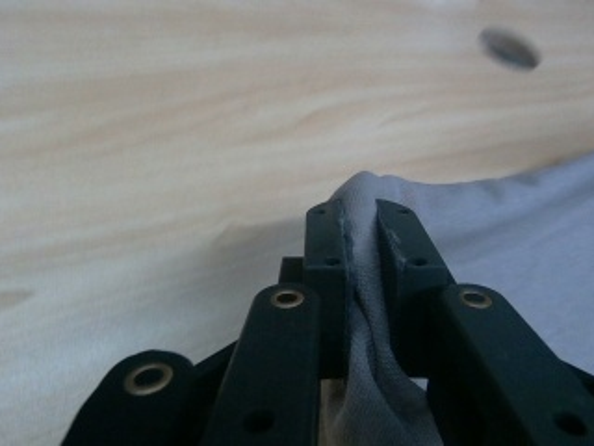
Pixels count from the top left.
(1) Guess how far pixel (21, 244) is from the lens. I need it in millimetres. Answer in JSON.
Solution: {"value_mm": 151}
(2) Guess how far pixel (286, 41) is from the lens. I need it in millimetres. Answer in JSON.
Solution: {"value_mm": 246}
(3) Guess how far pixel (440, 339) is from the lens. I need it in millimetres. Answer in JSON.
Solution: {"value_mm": 69}
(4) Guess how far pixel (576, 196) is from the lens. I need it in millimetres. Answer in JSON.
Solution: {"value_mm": 191}
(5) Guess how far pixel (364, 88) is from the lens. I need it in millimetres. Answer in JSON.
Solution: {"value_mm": 237}
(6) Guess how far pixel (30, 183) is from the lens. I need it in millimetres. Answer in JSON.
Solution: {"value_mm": 165}
